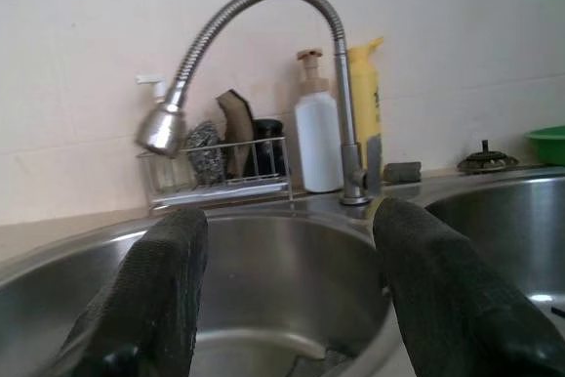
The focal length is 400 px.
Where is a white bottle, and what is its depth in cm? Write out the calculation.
Position in the image: (315, 108)
Edge pixels: (309, 50), (325, 192)
Apparent size = √((325 − 309)² + (192 − 50)²) = 143 px
Physical size ≈ 18.8 cm
Distance = focal length × physical size ÷ apparent size = 400 × 18.8 ÷ 143 = 52.6 cm
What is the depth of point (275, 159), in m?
0.537
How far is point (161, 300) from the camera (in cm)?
6.2
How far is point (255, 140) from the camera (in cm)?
52.0
